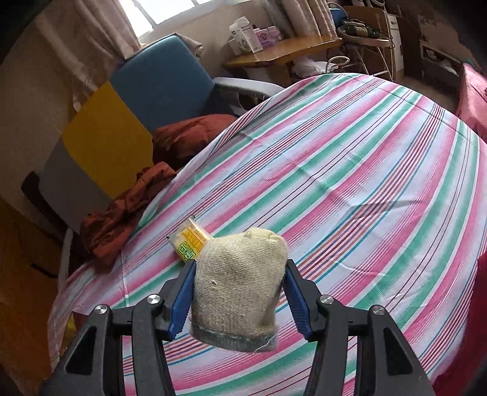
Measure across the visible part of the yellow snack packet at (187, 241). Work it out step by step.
Real size ≈ 5.0 cm
Edges: (176, 252), (202, 228)
Size in the image = √((202 - 176)² + (252 - 228)²) = 35 px
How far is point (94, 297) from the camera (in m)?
0.31
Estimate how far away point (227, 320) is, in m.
0.09
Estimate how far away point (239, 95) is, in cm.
105.7
